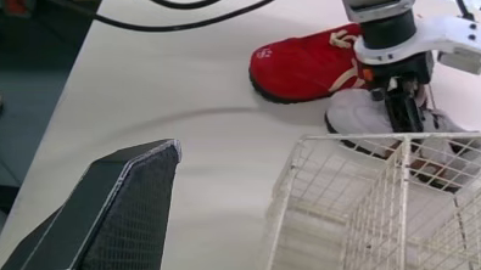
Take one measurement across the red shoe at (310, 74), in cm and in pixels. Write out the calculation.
Actual size ~ 5.9 cm
Opposite edges: (301, 38), (316, 98)
Size in the image = sqrt((316 - 301)**2 + (98 - 38)**2) = 62 px
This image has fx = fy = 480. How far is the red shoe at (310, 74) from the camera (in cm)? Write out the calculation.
Depth = focal length * actual size / size in the image = 480 * 5.9 / 62 = 45.7 cm
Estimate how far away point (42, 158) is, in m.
0.344
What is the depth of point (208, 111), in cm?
42.4
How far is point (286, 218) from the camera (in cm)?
37.7
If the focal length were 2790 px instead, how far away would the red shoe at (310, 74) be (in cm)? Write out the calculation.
Depth = focal length * actual size / size in the image = 2790 * 5.9 / 62 = 265.5 cm
